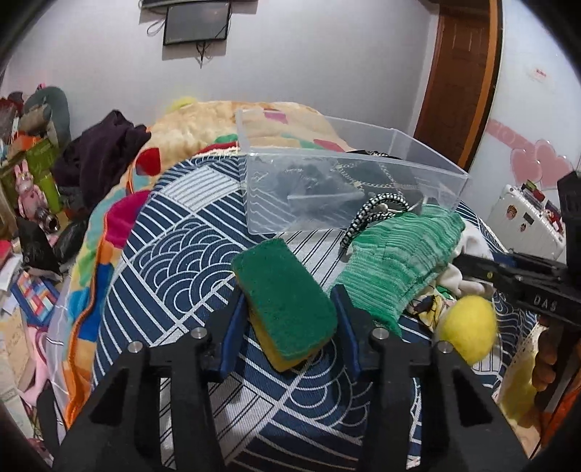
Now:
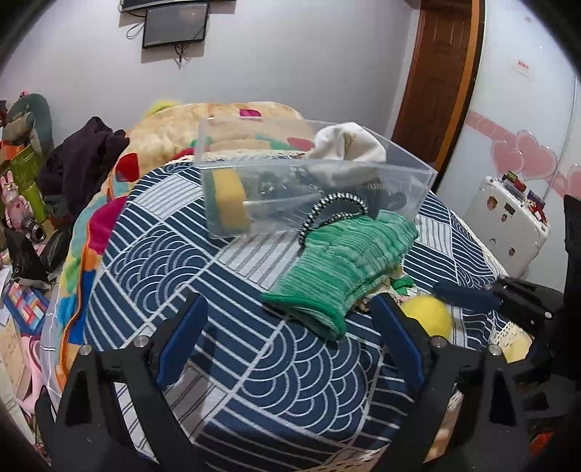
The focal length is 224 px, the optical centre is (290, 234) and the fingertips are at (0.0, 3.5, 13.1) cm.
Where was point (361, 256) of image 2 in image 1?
[411, 255]
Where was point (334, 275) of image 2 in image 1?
[385, 279]
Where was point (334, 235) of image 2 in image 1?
[381, 236]
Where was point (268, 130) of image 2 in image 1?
[294, 130]
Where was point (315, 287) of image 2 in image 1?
[367, 293]
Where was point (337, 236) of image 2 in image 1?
[385, 237]
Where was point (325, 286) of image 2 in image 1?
[377, 291]
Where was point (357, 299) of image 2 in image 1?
[409, 301]
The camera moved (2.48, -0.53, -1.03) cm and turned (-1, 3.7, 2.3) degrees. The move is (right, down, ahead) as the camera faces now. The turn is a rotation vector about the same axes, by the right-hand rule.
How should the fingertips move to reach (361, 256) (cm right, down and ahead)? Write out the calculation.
Same point in image 1: (411, 255)
Lens distortion: too large to triangulate
Estimated depth ≈ 14.2 cm
Right of the camera = (x − centre x) × depth ÷ focal length = (361 − 290) × 14.2 ÷ 224 = 4.5 cm
Down from the camera = (y − centre y) × depth ÷ focal length = (256 − 234) × 14.2 ÷ 224 = 1.4 cm
From the fingertips = (right, down, depth) − fingertips = (4.5, 1.4, 14.2) − (0.0, 3.5, 13.1) = (4.5, -2.1, 1.1) cm
Between the fingers? no
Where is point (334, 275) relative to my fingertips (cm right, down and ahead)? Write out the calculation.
Same point in image 1: (385, 279)
Lens distortion: too large to triangulate
Estimated depth ≈ 14.1 cm
Right of the camera = (x − centre x) × depth ÷ focal length = (334 − 290) × 14.1 ÷ 224 = 2.8 cm
Down from the camera = (y − centre y) × depth ÷ focal length = (275 − 234) × 14.1 ÷ 224 = 2.6 cm
From the fingertips = (right, down, depth) − fingertips = (2.8, 2.6, 14.1) − (0.0, 3.5, 13.1) = (2.8, -0.9, 1.0) cm
Between the fingers? maybe
